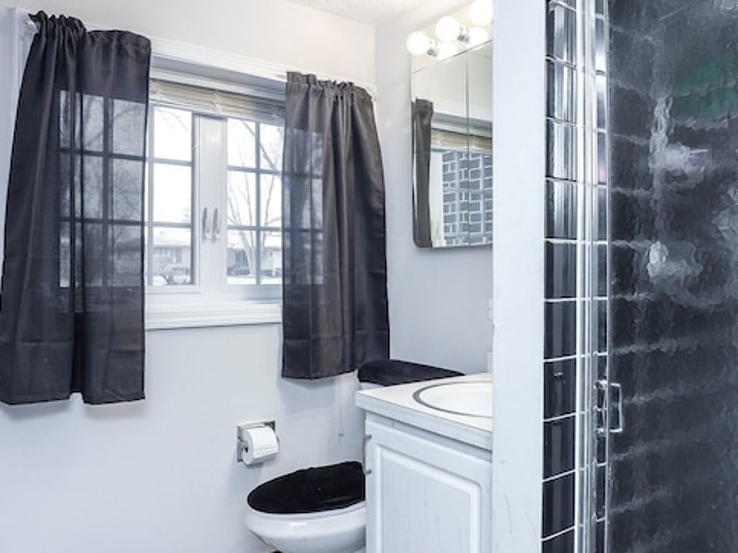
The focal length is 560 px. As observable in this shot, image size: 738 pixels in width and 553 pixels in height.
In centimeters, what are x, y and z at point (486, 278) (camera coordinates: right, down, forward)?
(40, 1, 195)

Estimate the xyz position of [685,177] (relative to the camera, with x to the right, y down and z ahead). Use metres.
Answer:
(0.55, -0.17, 1.03)

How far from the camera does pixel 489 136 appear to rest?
1949 millimetres

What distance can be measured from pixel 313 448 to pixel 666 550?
141 centimetres

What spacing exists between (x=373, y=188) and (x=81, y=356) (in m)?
1.25

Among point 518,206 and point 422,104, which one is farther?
point 422,104

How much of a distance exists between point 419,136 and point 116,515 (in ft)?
5.67

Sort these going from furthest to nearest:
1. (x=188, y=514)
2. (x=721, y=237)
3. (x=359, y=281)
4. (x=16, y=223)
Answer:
(x=359, y=281)
(x=188, y=514)
(x=16, y=223)
(x=721, y=237)

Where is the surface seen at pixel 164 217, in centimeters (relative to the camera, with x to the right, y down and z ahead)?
(-73, -21, 196)

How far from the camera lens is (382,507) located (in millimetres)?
1415

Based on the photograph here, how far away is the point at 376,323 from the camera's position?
7.52 feet

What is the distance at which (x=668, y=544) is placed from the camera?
104 cm

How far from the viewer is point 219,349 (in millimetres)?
1995

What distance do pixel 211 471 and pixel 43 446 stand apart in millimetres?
566

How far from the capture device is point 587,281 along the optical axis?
1.06 m

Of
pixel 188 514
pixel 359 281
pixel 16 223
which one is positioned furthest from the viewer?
pixel 359 281

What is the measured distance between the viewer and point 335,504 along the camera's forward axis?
1644 mm

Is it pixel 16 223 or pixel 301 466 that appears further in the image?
pixel 301 466

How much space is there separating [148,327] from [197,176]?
586 millimetres

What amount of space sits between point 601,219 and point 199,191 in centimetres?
145

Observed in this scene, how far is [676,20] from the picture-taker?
104 cm

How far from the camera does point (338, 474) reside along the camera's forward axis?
72.3 inches

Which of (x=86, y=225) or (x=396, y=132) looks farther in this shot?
(x=396, y=132)
